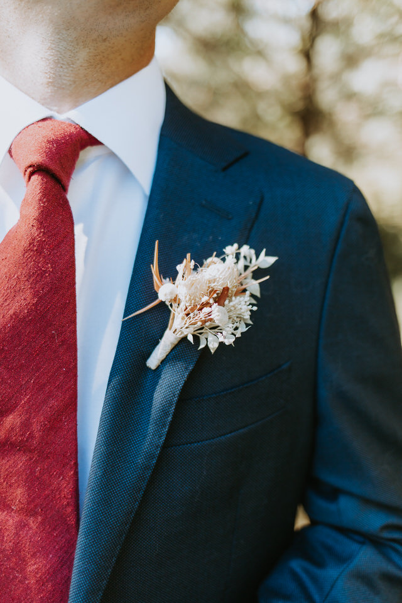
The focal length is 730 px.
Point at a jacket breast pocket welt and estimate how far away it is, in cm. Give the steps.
Pixel: (230, 408)
Endpoints: (166, 438), (289, 383)
Size in the image = √((289 − 166)² + (438 − 383)²) = 135 px
Physical size ≈ 10.5 cm
Depth = focal length × physical size / size in the image = 730 × 10.5 / 135 = 56.8 cm
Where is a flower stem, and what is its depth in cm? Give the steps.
Pixel: (162, 349)
Endpoints: (149, 367), (174, 333)
Size in the image = √((174 − 149)² + (367 − 333)²) = 42 px
Physical size ≈ 3.1 cm
Depth = focal length × physical size / size in the image = 730 × 3.1 / 42 = 53.9 cm
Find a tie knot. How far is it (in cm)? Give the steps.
Pixel: (50, 149)
Endpoints: (11, 156), (97, 140)
Size in the image = √((97 − 11)² + (156 − 140)²) = 87 px
Physical size ≈ 6.5 cm
Depth = focal length × physical size / size in the image = 730 × 6.5 / 87 = 54.5 cm
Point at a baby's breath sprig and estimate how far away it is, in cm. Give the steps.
Pixel: (208, 299)
Endpoints: (147, 360), (265, 255)
Size in the image = √((265 − 147)² + (360 − 255)²) = 158 px
Physical size ≈ 11.2 cm
Depth = focal length × physical size / size in the image = 730 × 11.2 / 158 = 51.7 cm
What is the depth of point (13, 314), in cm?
49.7
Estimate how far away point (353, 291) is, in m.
0.616
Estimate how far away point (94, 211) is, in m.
0.588
